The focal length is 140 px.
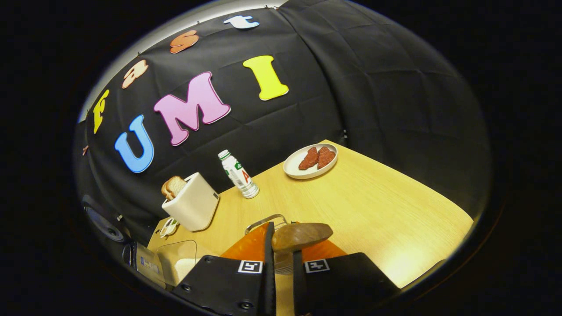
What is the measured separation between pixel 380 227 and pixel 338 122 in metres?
0.78

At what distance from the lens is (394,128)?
515mm

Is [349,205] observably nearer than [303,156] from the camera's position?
Yes

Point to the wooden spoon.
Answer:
(300, 235)

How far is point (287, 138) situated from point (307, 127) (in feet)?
0.46

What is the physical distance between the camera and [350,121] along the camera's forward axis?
731 mm

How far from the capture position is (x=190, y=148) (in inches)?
23.63

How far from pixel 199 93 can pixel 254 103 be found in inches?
11.66

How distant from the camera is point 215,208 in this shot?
48.6cm

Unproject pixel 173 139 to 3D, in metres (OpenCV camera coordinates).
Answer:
(-0.562, -0.127, 0.554)

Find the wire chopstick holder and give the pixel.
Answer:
(263, 221)

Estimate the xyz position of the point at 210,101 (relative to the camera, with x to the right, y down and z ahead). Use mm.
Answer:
(-354, -334, 568)

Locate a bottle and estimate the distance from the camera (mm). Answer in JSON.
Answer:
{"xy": [238, 174], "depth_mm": 434}

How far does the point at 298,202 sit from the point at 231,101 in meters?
0.59

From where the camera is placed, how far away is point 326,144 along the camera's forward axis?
50.9 centimetres

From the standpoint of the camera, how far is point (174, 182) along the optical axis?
385 millimetres

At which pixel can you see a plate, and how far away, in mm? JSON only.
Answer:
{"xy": [297, 163], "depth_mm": 530}

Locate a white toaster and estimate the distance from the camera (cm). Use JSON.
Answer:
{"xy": [191, 206], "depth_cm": 36.6}

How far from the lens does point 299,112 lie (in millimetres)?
719

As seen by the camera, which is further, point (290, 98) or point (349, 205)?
point (290, 98)

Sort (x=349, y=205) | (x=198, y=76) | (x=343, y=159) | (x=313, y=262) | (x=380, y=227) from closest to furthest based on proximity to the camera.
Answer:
(x=313, y=262) → (x=380, y=227) → (x=349, y=205) → (x=343, y=159) → (x=198, y=76)

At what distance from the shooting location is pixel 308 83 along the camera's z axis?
68.3cm
